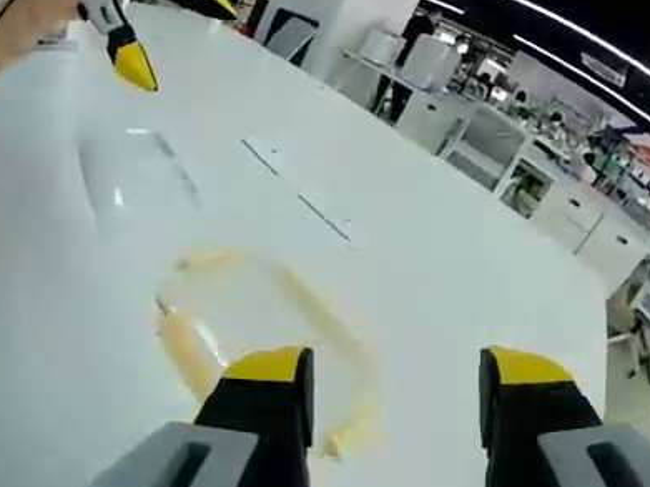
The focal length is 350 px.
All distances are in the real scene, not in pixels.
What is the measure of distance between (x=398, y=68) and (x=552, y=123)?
313.8cm

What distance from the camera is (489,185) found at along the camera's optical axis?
2031mm

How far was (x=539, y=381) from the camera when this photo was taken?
7.8 cm

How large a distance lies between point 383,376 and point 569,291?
0.530 m

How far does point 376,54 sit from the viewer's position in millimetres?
2568

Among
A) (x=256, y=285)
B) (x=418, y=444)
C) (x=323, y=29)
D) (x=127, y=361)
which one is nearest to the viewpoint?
(x=127, y=361)

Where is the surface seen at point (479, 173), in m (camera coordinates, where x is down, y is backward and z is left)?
(-0.439, -2.060, -0.983)

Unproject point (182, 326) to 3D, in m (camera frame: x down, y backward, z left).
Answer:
(0.075, -0.289, 0.128)

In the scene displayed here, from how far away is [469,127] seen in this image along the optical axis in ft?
6.809

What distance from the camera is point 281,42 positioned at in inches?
69.18

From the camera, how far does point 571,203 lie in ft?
5.789

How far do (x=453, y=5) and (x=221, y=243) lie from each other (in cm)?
587.8

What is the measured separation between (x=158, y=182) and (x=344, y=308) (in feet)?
0.943

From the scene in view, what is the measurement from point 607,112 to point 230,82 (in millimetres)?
5261

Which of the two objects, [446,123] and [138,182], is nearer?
[138,182]

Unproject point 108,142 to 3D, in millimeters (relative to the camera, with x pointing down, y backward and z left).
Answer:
(-134, -440, 332)

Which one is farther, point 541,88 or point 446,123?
point 541,88

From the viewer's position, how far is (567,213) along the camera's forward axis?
1.790 m

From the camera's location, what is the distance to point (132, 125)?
1.636 ft

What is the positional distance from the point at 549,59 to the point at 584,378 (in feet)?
17.793

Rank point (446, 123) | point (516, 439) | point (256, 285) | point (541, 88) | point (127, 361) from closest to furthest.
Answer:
point (516, 439)
point (127, 361)
point (256, 285)
point (446, 123)
point (541, 88)

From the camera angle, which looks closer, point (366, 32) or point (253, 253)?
point (253, 253)

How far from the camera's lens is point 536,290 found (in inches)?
22.13
